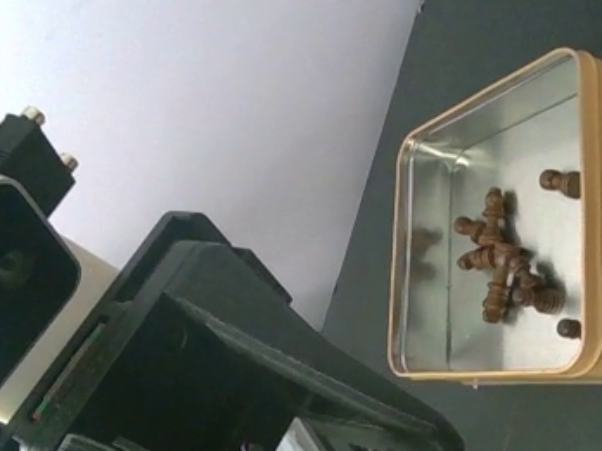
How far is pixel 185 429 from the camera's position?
182 mm

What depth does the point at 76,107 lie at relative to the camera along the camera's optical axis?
0.653 m

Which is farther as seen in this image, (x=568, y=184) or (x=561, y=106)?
(x=561, y=106)

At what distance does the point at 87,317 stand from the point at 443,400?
1.233 ft

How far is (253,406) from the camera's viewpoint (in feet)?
0.642

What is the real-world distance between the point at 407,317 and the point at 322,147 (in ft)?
0.967

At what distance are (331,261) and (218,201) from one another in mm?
154

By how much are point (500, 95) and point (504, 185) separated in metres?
0.072

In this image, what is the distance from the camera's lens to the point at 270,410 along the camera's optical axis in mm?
198

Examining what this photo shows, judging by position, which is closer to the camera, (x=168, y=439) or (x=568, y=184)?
(x=168, y=439)

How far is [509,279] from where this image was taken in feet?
1.473

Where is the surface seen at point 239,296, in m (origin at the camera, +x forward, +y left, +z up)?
(0.168, 0.015, -0.018)

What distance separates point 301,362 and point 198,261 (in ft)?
0.139

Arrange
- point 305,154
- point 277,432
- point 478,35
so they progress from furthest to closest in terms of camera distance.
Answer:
point 305,154, point 478,35, point 277,432

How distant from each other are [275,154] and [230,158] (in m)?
0.049

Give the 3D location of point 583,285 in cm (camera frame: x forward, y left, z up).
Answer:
(33.3, -14.0, -3.0)

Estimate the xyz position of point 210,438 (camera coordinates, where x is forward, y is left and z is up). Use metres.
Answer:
(0.188, 0.025, -0.060)

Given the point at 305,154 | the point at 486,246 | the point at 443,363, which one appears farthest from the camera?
the point at 305,154

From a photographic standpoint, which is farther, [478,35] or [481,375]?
[478,35]

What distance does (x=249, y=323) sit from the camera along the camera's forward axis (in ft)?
0.531

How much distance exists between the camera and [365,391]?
0.146 m

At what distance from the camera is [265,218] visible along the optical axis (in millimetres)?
746

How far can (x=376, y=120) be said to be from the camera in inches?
29.72
